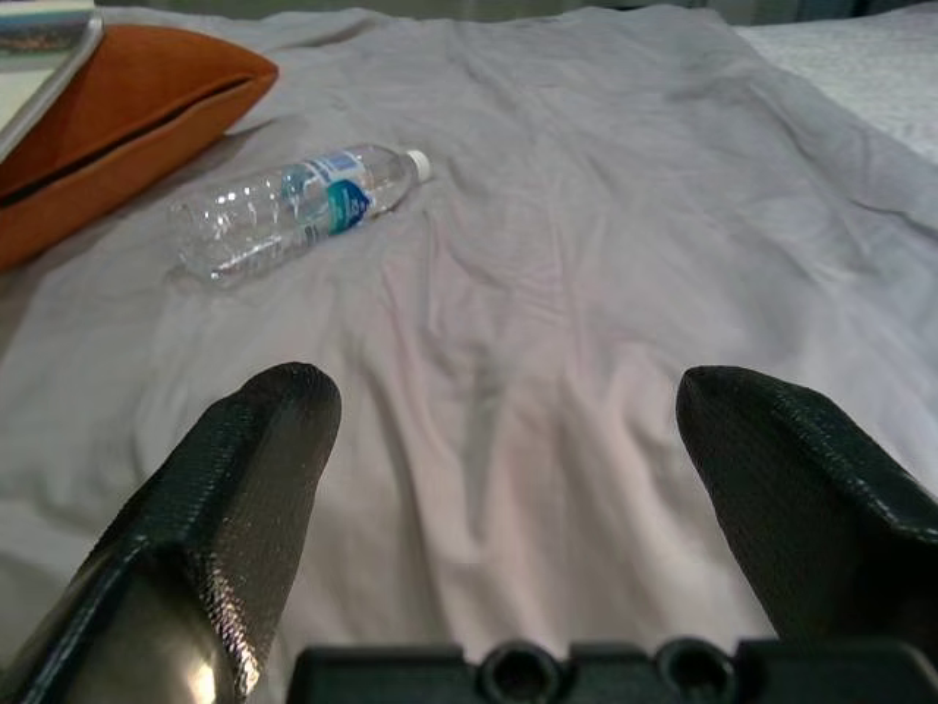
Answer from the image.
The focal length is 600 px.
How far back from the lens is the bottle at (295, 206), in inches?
approximately 16.2in

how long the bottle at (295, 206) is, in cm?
approximately 20.9cm

